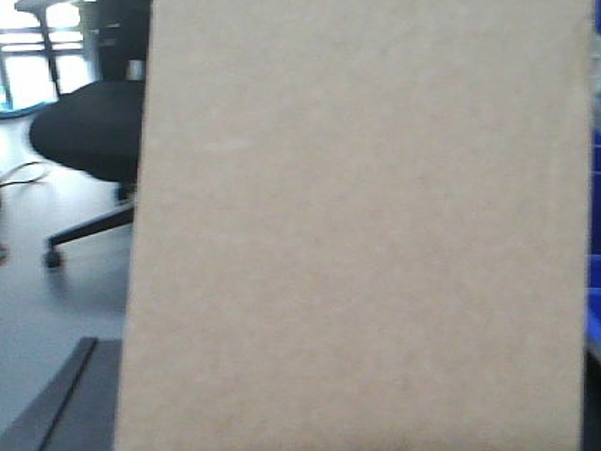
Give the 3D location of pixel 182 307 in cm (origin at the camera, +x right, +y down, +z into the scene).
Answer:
(-1.2, 0.9, 7.6)

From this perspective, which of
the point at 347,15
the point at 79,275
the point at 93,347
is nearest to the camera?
the point at 347,15

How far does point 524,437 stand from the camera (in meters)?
0.075

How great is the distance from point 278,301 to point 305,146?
0.054 ft

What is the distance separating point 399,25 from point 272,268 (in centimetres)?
2.8

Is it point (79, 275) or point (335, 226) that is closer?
point (335, 226)

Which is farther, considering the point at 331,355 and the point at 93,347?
the point at 93,347

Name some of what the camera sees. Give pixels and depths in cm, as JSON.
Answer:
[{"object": "cardboard box", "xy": [365, 198], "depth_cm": 7.3}]

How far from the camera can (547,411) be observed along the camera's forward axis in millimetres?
75

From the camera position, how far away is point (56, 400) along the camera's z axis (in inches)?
3.54

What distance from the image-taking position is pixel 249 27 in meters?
0.071

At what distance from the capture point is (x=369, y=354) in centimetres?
7.4

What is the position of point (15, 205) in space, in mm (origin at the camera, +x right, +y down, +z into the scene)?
(-818, -59, 2060)

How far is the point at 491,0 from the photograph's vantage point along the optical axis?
0.243ft

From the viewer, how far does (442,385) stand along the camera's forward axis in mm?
74

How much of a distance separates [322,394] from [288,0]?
4.1 centimetres

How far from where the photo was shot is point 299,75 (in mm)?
71

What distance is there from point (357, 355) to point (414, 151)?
0.022 metres
